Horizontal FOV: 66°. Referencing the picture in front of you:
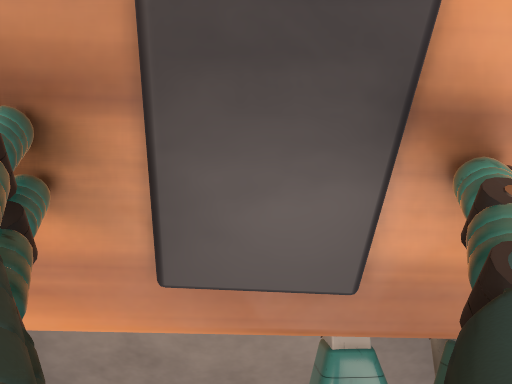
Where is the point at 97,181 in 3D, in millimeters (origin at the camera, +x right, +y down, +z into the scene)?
(-55, -4, 136)

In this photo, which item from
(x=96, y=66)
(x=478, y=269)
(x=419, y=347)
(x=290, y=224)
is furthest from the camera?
(x=419, y=347)

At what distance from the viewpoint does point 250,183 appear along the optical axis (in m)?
0.13

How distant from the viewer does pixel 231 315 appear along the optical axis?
172 mm

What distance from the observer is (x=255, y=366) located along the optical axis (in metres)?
1.35

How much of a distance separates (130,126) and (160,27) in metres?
0.04

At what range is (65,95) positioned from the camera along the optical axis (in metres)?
0.12

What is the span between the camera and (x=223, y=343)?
4.219 ft

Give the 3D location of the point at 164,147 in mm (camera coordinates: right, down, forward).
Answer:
(-28, -14, 121)

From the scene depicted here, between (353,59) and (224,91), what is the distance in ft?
0.12

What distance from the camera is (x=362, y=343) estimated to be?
52.8 centimetres

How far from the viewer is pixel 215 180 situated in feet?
0.42

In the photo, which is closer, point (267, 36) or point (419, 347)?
point (267, 36)

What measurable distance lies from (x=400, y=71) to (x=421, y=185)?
0.05 meters

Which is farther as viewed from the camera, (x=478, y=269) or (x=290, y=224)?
(x=290, y=224)

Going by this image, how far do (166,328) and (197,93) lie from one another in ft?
0.37

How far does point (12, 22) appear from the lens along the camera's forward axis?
4.30 inches

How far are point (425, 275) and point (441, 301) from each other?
0.72 inches

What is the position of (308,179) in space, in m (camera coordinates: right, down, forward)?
(0.017, -0.004, 0.128)

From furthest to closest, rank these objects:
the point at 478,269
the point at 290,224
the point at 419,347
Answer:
the point at 419,347 > the point at 290,224 > the point at 478,269

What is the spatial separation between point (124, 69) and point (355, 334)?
0.15 metres

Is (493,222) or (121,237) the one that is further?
(121,237)

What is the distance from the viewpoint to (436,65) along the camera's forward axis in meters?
0.12
